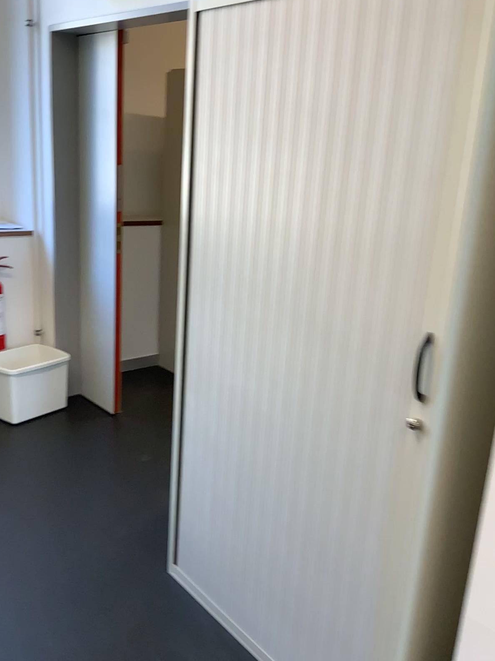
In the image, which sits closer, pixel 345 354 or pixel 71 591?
pixel 345 354

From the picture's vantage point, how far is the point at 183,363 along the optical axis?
2.19 metres

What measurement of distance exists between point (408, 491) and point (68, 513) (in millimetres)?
1703

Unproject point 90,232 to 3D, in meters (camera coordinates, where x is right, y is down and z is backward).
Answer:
(-0.86, -0.53, -3.61)

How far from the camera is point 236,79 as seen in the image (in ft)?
5.88

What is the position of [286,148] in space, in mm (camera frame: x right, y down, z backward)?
(97, -453, -1665)

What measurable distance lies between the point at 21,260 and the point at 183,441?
204 cm

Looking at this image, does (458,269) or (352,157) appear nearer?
(458,269)

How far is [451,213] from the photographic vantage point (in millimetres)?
1325

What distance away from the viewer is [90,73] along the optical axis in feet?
11.2

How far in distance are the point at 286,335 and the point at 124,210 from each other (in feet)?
9.56

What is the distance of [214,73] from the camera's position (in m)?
1.87

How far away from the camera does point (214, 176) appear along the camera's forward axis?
1.93 m

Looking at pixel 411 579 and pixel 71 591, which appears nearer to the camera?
pixel 411 579

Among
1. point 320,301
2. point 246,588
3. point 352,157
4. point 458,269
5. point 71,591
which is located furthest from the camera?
point 71,591

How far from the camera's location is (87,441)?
133 inches

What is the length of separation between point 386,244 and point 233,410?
2.46 ft

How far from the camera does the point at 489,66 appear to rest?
3.99ft

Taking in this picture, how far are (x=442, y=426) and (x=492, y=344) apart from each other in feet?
0.67

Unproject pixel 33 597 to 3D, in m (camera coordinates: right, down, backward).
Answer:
(-0.72, 0.90, -2.22)

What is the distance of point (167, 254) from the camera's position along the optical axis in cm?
445

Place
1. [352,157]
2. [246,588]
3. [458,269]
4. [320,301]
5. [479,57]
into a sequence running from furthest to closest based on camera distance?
[246,588] > [320,301] > [352,157] > [458,269] > [479,57]

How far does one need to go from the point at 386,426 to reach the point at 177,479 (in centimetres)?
100
